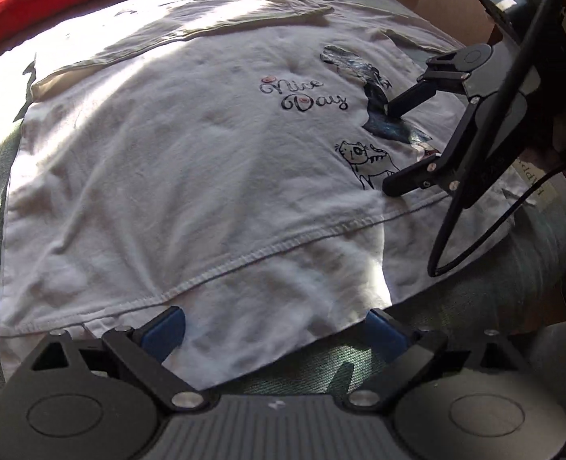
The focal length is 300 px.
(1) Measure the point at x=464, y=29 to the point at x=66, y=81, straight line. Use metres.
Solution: 1.740 m
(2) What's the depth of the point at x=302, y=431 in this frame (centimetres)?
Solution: 5.1 cm
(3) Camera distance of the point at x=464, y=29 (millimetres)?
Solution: 1108 mm
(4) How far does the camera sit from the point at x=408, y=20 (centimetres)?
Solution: 42.3 cm
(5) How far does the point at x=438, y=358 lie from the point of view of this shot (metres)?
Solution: 0.077 m
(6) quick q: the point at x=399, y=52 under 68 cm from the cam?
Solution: yep
